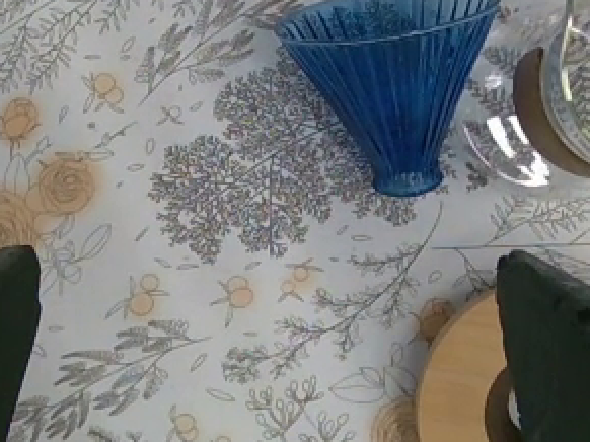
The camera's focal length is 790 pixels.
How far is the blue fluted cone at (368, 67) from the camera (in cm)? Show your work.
Physical size: about 7.6 cm
Opposite edges: (282, 39), (459, 97)
Size in pixels = sqrt((459 - 282)^2 + (97 - 39)^2) = 186 px
Distance = focal length * physical size / size in pixels = 790 * 7.6 / 186 = 32.3 cm
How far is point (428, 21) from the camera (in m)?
0.344
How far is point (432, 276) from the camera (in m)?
0.374
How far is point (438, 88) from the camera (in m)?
0.314
